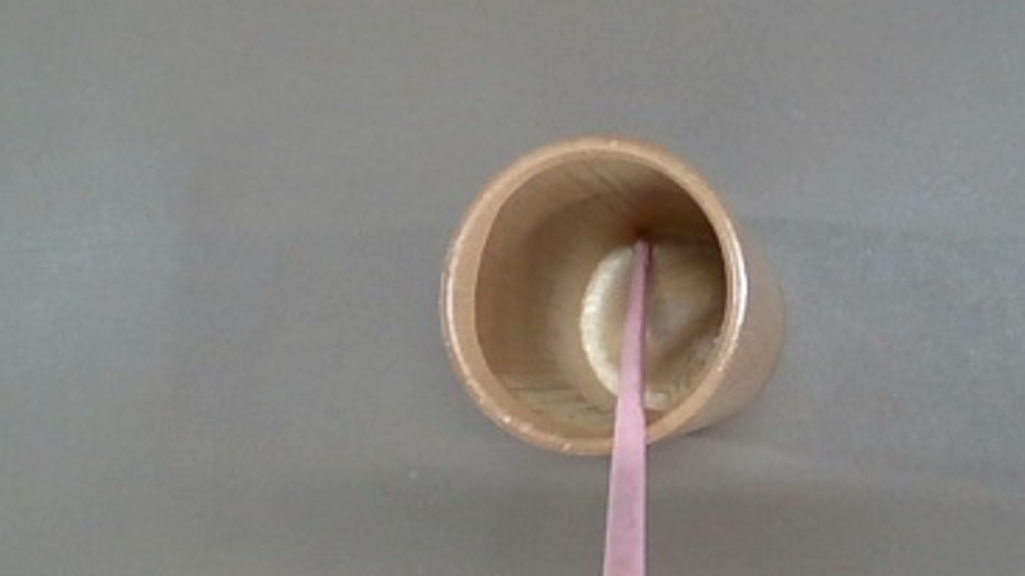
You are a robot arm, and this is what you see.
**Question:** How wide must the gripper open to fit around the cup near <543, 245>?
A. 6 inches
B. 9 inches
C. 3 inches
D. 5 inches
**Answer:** C

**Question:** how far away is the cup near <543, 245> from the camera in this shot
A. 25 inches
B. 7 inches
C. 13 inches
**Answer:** C

